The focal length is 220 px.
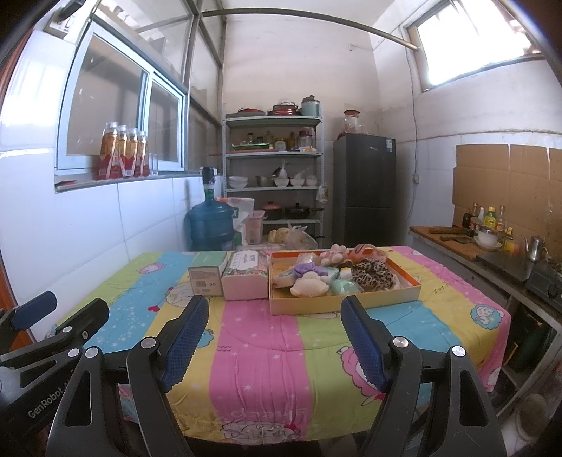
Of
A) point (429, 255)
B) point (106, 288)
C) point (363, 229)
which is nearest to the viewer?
point (106, 288)

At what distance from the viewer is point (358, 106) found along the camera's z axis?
7.214ft

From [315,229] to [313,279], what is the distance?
6.478ft

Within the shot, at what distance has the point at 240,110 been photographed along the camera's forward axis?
190.7cm

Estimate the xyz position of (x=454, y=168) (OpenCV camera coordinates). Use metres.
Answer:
(1.417, -0.571, 1.221)

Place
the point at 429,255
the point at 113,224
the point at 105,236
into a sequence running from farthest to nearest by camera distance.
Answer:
the point at 429,255
the point at 113,224
the point at 105,236

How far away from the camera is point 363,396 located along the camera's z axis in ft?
0.648

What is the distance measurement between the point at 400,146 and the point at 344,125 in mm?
681

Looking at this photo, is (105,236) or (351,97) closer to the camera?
(105,236)

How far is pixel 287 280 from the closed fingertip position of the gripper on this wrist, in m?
0.288

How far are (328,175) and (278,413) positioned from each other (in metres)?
2.460

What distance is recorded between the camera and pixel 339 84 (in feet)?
6.931

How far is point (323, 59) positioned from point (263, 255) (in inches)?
112.78

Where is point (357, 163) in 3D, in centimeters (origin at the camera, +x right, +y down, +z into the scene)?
(76.0, -72.6, 186.0)

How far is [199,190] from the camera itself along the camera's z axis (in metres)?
1.394

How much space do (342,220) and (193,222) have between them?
145.6 cm

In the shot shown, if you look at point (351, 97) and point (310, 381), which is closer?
point (310, 381)

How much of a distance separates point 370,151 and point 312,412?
210.3cm

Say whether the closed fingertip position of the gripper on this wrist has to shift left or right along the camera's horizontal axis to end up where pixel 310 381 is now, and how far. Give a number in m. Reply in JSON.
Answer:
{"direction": "right", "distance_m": 0.040}

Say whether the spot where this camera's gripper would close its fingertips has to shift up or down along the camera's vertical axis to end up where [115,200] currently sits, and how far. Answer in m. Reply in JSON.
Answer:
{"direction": "up", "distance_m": 0.159}

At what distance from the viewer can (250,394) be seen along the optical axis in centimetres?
20.8

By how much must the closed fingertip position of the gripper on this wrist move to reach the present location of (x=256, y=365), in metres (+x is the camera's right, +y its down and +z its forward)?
(-0.027, 0.126, 0.118)

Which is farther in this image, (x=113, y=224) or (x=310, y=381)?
(x=113, y=224)

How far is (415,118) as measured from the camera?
1.586 m

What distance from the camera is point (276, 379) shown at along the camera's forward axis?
22.5cm

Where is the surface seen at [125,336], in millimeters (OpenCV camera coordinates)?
(-254, 161, 271)

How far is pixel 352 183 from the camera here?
1923 millimetres
